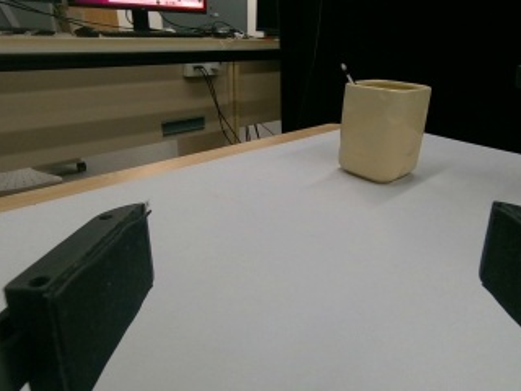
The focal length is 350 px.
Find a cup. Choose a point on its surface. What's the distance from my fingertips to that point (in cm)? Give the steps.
Where the fingertips would meet: at (307, 219), depth ≈ 11.4 cm
Cup: at (383, 129), depth ≈ 39.3 cm
Ahead = object depth - fingertip depth = 39.3 - 11.4 = 27.9 cm
Right of the fingertips ≈ 10.8 cm
Down from the fingertips ≈ -8.1 cm
Distance = √(ahead² + right² + down²) = √(27.9² + 10.8² + (-8.1)²) = 31.0 cm
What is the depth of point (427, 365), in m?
0.193
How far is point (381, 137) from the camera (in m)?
0.397
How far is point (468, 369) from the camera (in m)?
0.192
